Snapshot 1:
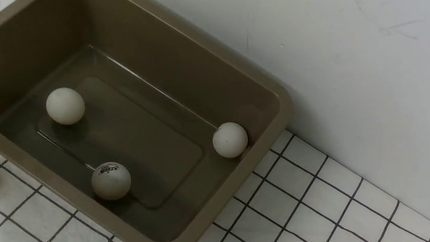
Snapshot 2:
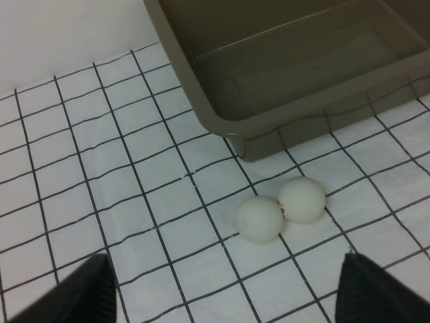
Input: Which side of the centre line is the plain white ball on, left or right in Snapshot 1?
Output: left
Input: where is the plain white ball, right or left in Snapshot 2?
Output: right
